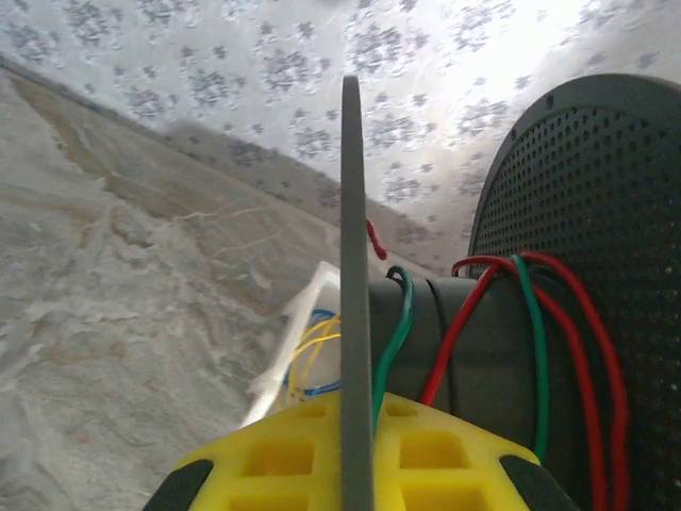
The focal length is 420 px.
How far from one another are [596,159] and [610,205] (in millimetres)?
14

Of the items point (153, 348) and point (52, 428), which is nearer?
point (52, 428)

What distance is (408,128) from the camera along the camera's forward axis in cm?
41.1

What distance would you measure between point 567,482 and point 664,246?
0.066 meters

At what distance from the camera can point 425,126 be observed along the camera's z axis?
15.92 inches

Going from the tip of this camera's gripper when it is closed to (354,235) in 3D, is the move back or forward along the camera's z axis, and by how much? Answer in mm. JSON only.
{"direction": "back", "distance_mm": 25}

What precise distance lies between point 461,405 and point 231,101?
398 millimetres

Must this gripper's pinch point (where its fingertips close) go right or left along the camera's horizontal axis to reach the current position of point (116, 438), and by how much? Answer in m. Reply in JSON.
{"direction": "left", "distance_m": 0.195}

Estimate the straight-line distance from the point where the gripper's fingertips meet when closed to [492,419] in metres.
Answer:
0.041

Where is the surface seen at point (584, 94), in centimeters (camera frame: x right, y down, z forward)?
(6.5, -4.4, 11.2)

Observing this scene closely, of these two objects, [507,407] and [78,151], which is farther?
[78,151]

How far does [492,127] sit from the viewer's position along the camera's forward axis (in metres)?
0.391

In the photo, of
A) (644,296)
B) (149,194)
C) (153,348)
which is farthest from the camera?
(149,194)

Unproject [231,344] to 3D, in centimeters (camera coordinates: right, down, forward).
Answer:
(-11.6, 9.0, 42.4)

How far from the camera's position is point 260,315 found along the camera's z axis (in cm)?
45.1

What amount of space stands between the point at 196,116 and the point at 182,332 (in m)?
0.230

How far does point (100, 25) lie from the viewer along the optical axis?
0.377 m

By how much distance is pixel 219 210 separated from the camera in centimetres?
47.7

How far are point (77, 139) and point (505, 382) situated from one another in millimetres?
481

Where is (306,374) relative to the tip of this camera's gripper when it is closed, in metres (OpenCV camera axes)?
(-0.041, 0.086, 0.334)

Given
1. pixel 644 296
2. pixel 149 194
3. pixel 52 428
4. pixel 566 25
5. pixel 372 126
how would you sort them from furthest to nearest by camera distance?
pixel 149 194 > pixel 372 126 > pixel 52 428 > pixel 566 25 > pixel 644 296

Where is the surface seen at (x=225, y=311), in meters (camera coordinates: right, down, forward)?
(-0.126, 0.057, 0.434)

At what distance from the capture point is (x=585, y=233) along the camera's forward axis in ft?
0.370

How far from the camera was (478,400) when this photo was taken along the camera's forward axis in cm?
11.1

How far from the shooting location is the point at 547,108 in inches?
5.14

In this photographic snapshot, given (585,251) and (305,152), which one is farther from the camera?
(305,152)

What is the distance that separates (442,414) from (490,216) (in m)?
0.115
